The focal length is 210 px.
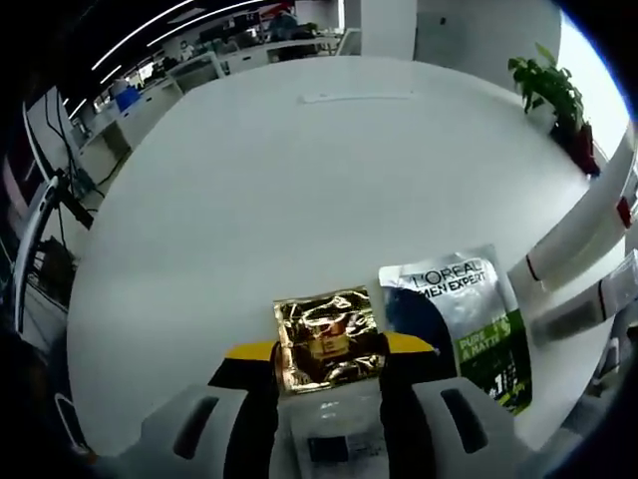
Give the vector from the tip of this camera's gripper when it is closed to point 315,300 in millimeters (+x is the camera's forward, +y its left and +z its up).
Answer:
(12, 3, 9)

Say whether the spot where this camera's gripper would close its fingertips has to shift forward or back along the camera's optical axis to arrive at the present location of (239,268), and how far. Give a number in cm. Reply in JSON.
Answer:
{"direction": "forward", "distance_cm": 2.9}

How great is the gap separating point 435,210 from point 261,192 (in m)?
0.165

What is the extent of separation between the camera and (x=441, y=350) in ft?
0.348

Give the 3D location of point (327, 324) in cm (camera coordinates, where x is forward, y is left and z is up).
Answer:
(12.7, -0.3, -5.5)

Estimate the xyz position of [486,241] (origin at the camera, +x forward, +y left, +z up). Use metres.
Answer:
(0.148, -0.148, -0.003)

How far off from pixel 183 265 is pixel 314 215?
0.415 ft

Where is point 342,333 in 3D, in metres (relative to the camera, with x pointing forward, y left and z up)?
(0.123, -0.012, -0.060)

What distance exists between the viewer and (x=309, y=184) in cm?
19.7

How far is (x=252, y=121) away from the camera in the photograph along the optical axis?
0.292 meters

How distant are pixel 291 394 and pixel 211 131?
1.260ft

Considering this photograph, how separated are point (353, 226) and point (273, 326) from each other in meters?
0.097

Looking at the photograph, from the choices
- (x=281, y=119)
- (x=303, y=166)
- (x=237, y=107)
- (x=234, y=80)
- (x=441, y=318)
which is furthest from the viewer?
(x=234, y=80)

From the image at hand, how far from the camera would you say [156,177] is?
0.244m

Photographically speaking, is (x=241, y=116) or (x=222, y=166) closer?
(x=222, y=166)

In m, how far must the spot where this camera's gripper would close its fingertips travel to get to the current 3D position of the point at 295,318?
0.017

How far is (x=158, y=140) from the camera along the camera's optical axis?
0.334 m

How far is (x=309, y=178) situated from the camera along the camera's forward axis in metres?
0.202

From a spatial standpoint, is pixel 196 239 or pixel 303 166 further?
pixel 303 166

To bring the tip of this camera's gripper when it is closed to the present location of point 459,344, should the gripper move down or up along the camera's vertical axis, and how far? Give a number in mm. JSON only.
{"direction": "down", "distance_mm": 20}

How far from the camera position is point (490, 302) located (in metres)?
0.117

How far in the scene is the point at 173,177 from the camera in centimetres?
23.4

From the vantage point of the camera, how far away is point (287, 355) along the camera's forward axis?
0.117 metres

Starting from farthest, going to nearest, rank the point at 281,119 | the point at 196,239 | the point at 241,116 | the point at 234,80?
the point at 234,80 → the point at 241,116 → the point at 281,119 → the point at 196,239

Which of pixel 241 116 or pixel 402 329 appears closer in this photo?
pixel 402 329

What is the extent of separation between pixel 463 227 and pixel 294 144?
20.8 cm

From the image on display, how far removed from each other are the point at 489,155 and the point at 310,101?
12.32 inches
